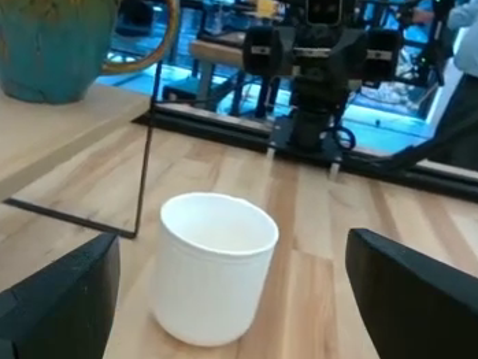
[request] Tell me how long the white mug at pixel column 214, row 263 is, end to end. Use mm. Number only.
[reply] 117
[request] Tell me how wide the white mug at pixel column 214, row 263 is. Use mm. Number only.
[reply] 80
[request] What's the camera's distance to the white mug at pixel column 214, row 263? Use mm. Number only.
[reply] 290
